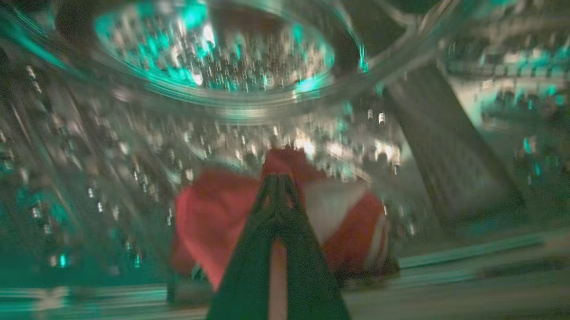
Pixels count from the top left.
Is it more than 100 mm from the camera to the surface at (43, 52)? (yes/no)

yes

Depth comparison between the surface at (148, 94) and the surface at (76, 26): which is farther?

surface at (148, 94)

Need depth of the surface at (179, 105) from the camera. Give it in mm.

311

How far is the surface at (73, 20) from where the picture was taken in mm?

221

